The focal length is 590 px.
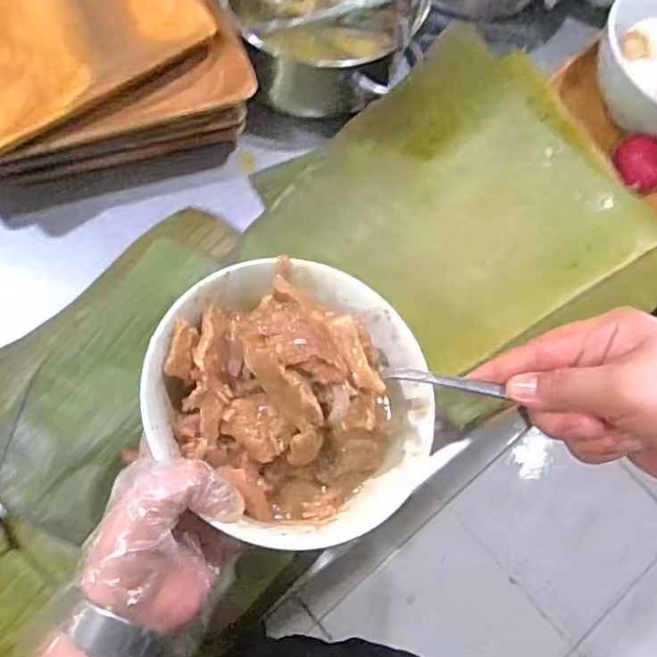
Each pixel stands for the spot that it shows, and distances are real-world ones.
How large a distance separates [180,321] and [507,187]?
411 mm

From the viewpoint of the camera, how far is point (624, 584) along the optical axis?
1.330 metres

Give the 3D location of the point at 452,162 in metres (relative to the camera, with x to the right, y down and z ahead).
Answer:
(0.115, -0.158, 0.625)

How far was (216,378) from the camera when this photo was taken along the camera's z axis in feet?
1.108

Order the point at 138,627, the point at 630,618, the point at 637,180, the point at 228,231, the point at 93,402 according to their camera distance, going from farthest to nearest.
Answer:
the point at 630,618, the point at 637,180, the point at 228,231, the point at 93,402, the point at 138,627

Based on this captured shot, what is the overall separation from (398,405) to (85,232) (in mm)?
360

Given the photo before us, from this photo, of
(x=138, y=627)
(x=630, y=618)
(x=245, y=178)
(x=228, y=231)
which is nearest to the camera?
(x=138, y=627)

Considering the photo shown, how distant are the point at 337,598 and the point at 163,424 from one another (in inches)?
43.47

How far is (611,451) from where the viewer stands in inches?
12.11

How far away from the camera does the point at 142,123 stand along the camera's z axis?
1.834 ft

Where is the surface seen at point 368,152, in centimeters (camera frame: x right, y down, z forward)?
(3.3, -16.4, 59.9)

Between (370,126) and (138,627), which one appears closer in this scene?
(138,627)

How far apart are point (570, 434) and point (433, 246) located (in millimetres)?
309

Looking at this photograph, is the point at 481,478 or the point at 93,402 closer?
the point at 93,402

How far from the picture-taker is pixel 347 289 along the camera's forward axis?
38.2 cm

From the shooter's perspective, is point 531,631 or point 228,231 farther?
point 531,631

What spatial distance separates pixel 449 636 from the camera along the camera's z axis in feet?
4.520

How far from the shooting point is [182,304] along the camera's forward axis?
13.39 inches

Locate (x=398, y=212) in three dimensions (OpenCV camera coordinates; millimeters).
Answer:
(62, -106, 596)

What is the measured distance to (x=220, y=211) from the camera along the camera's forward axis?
0.576 m

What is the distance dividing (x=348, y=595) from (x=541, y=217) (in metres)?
0.972

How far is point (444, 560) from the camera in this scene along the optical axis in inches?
54.90

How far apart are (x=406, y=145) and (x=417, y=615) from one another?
1150mm
